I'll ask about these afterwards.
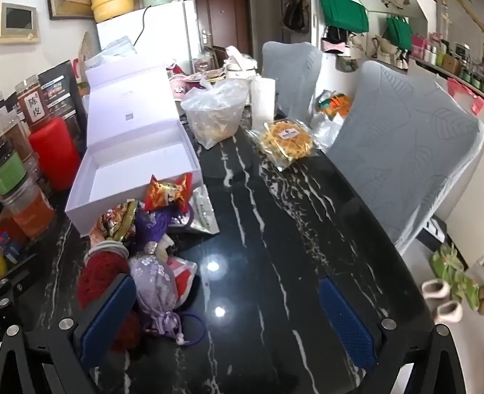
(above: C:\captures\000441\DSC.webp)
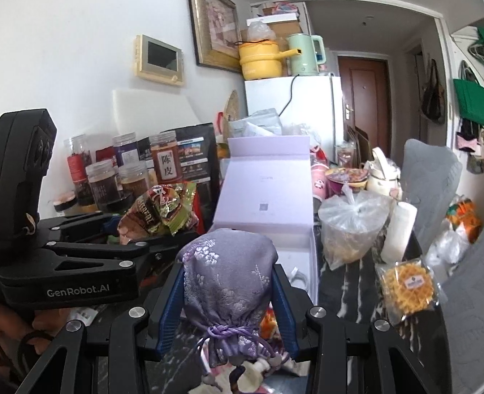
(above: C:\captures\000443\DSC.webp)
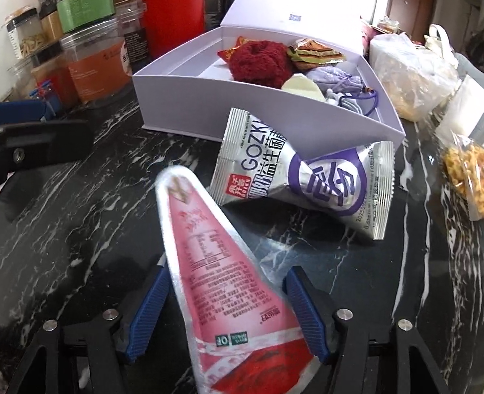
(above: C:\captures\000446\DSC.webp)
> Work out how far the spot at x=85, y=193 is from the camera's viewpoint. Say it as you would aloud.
fifteen centimetres
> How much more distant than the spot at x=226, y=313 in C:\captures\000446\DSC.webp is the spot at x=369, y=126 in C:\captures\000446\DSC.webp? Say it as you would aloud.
three centimetres
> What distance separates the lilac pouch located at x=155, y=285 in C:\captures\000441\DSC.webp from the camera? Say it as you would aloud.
eighteen centimetres
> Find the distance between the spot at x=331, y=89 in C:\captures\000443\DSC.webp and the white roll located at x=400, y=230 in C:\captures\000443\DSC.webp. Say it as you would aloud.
eighty-six centimetres
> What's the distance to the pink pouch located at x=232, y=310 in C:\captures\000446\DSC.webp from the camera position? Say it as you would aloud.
ten centimetres
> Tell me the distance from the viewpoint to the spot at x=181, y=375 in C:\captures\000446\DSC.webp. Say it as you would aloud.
nine centimetres
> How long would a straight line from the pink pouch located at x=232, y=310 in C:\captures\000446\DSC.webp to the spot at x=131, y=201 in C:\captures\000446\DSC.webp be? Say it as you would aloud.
ten centimetres
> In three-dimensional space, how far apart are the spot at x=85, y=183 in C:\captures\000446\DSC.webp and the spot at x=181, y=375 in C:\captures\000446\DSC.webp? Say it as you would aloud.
sixteen centimetres
